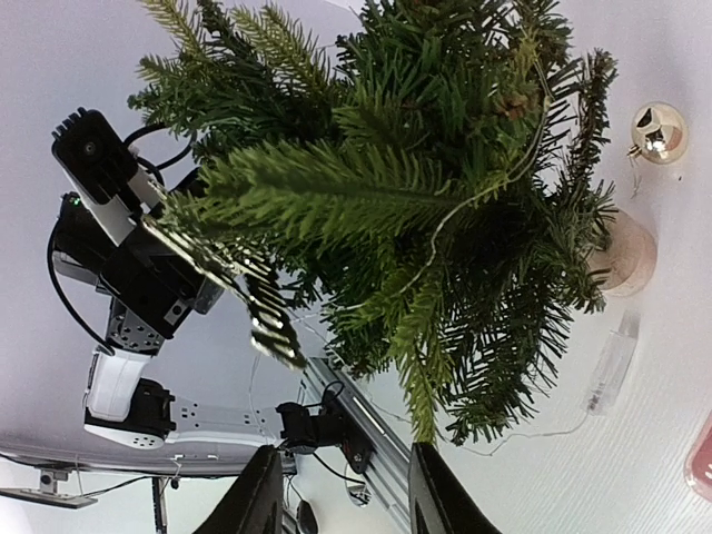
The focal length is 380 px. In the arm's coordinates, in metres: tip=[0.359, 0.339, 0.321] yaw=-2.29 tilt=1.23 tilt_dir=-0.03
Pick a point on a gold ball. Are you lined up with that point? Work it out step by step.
Gold ball: at (661, 134)
Spot straight below the gripper: (668, 384)
Gap right in the picture ~ 0.066 m
Gap up in the picture ~ 0.201 m
Picture right, in the arm's axes = (cos(yaw), sin(yaw)) = (cos(-2.29), sin(-2.29)) = (-0.659, -0.752)
Picture up, in the arm's axes = (-sin(yaw), cos(yaw)) = (0.752, -0.659)
Move = gap right * picture right + gap up * picture up = 0.066 * (-0.659, -0.752) + 0.201 * (0.752, -0.659) = (0.108, -0.182) m
New position = tip + move = (0.359, 0.339) + (0.108, -0.182) = (0.467, 0.157) m
Length of the move = sqrt(0.108**2 + (-0.182)**2) = 0.212 m
Lined up (within 0.02 m)? 0.212 >= 0.02, so no
